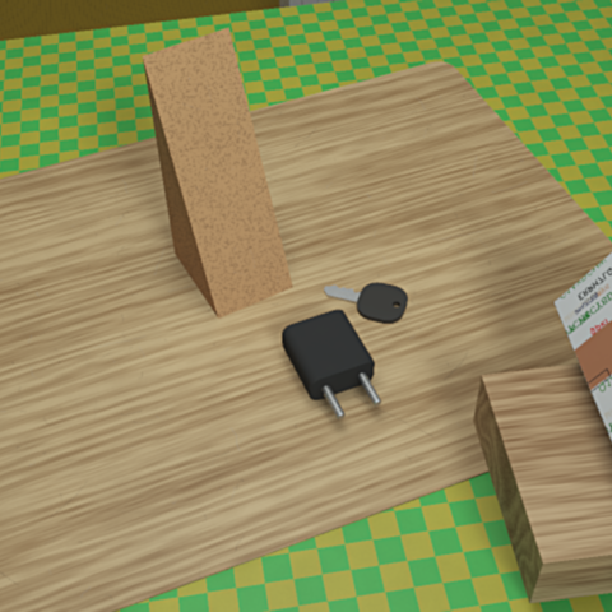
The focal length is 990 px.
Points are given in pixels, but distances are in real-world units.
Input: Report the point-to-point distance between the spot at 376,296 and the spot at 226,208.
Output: 9 cm
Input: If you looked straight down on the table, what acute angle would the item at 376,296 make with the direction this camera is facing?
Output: 70°
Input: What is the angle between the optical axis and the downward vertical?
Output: 42°
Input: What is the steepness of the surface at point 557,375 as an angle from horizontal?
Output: 0°
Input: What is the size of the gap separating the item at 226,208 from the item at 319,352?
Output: 4 cm
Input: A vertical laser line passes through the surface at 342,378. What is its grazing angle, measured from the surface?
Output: 1°
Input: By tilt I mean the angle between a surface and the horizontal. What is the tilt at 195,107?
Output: 67°
